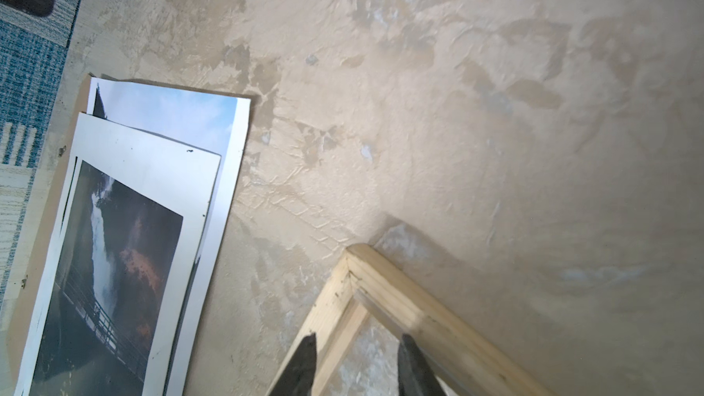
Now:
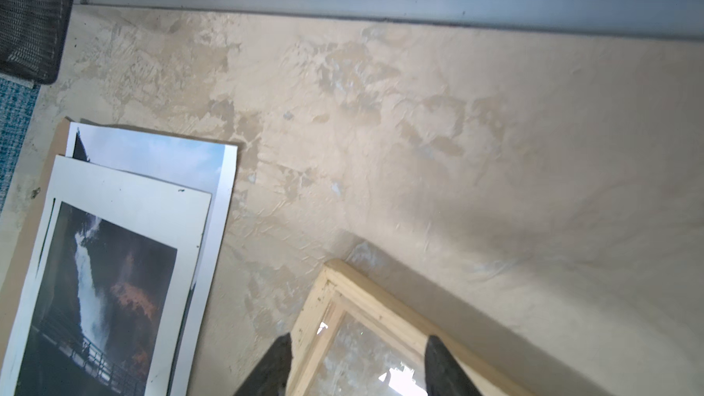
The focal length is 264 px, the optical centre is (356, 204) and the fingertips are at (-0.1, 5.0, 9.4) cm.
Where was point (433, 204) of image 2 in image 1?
[506, 178]
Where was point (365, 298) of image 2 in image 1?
[398, 300]
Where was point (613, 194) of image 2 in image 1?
out of view
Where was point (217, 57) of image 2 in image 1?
out of view
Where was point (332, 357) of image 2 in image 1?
[349, 367]
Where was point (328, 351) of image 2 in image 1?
[345, 359]
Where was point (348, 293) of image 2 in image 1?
[375, 291]
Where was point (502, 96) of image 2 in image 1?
[637, 14]
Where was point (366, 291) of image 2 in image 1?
[399, 291]
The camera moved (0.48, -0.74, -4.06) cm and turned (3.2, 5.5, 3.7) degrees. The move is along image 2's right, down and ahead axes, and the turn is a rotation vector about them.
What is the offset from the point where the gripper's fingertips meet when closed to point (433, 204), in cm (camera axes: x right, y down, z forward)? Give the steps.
Match in image 1: (506, 178)
Lens distortion: small
With the camera's turn undone = (506, 178) rotated by (-3.2, -5.5, -3.7) degrees = (472, 185)
Parallax in x = 472 − 433 = 39 px
Pixels from centre = 472 − 356 = 116 px
Depth = (focal length × move right − pixels from centre × move ahead) / parallax = (264 × 0.48 − 116 × (-4.06)) / 39 = (126.72 − (-470.96)) / 39 = 597.68 / 39 = 15.3 cm
Right of the camera = (x − centre x) × depth / focal length = (433 − 356) × 15.3 / 264 = 4.5 cm
Down from the camera = (y − centre y) × depth / focal length = (204 − 204) × 15.3 / 264 = 0.0 cm
From the fingertips = (right, down, depth) − fingertips = (4.5, 0.0, 15.3) − (-0.1, 5.0, 9.4) = (4.6, -5.0, 5.9) cm
Between the fingers? no
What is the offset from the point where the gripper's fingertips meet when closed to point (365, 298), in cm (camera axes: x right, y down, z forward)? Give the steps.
Match in image 1: (398, 300)
Lens distortion: small, but non-square pixels can throw off triangulation
Estimated depth ≈ 13.9 cm
Right of the camera ≈ 0.4 cm
Down from the camera ≈ 4.6 cm
From the fingertips = (right, down, depth) − fingertips = (0.4, 4.6, 13.9) − (-0.1, 5.0, 9.4) = (0.5, -0.4, 4.5) cm
Between the fingers? no
